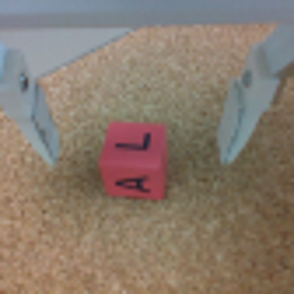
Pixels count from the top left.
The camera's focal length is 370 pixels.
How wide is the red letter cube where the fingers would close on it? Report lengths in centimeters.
3.8
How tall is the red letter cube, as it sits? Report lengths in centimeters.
3.5
